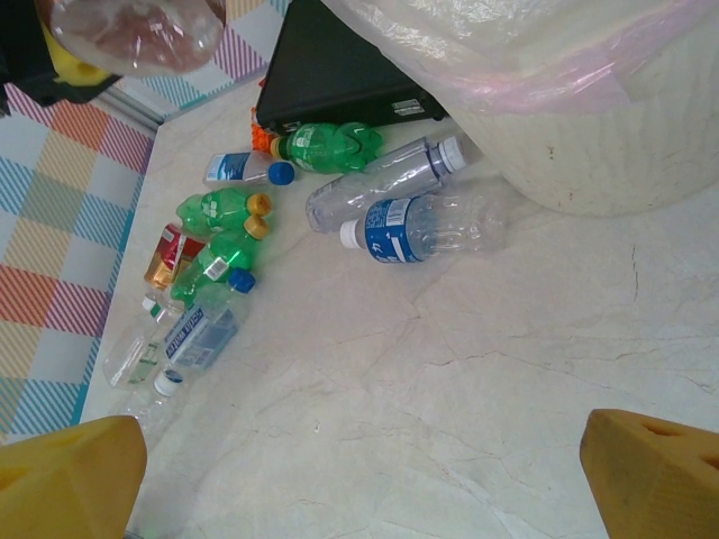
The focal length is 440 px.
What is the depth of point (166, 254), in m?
0.632
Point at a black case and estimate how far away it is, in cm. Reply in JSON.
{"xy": [330, 78], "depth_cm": 52.0}
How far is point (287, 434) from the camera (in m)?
0.482
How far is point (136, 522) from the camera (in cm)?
57.9
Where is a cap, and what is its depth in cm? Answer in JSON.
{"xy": [451, 148], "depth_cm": 42.2}
